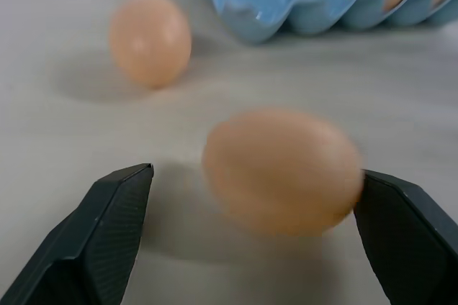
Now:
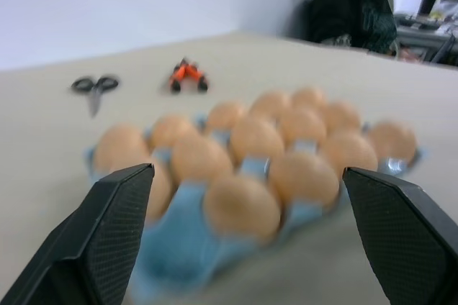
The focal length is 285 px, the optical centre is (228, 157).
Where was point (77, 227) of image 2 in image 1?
on the gripper
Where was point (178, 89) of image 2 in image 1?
out of view
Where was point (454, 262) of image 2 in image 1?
on the gripper
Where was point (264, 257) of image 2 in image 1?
[330, 42]
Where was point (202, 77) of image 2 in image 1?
out of view
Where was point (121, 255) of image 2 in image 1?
on the gripper
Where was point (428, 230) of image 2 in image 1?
on the gripper
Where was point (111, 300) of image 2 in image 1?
on the gripper
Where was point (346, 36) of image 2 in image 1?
out of view
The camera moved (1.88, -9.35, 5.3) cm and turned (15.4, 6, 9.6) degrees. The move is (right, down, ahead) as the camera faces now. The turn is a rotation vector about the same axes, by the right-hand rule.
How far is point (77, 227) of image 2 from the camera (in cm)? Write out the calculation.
Same point in image 1: it moves with the camera, so can't triangulate
Estimated depth: about 6.2 cm
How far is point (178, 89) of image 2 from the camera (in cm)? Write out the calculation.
Same point in image 1: out of view, so can't triangulate
Estimated depth: about 41.4 cm
